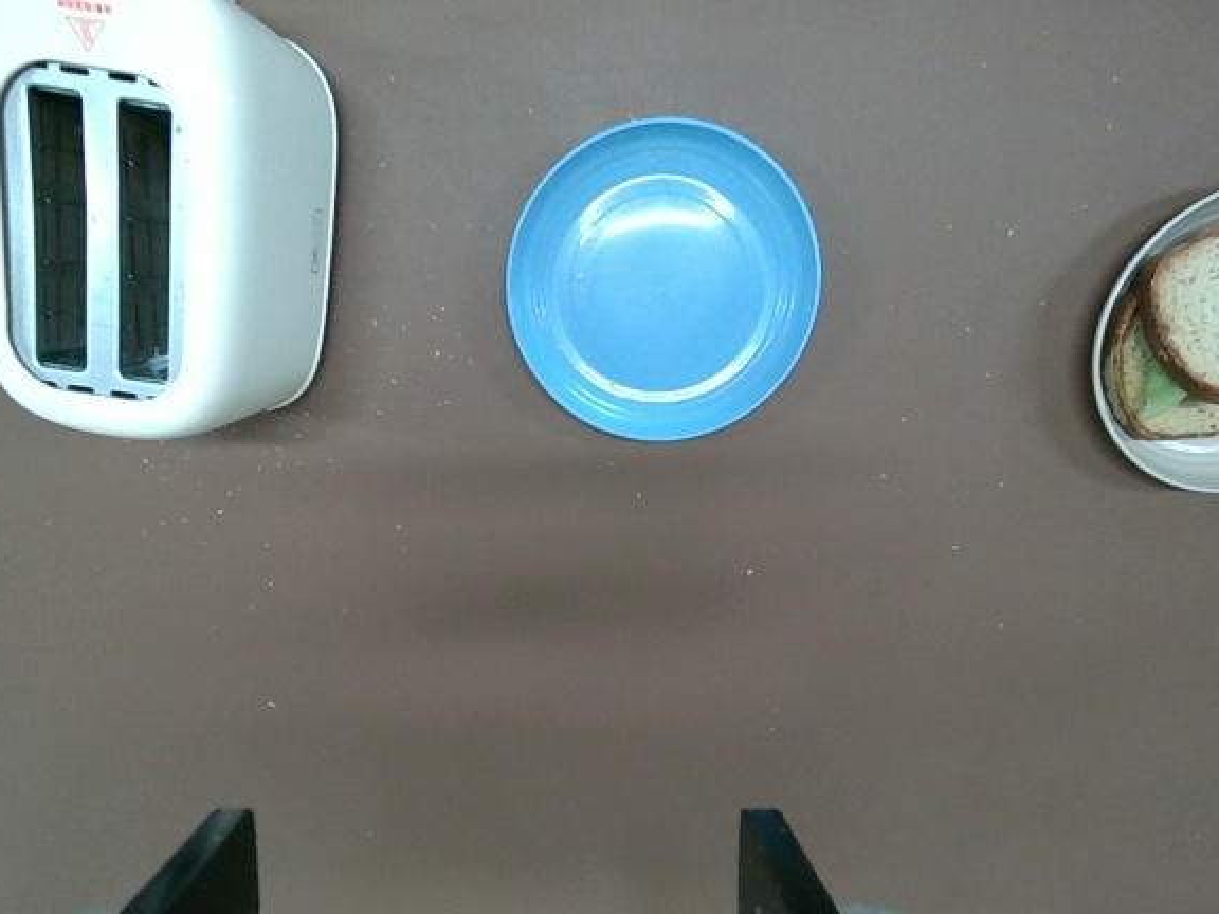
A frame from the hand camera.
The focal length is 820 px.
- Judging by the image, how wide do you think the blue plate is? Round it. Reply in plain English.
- 20 cm
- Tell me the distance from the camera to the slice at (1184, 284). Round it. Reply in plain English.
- Maybe 48 cm.
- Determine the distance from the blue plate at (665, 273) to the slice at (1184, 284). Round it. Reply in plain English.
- Around 31 cm.
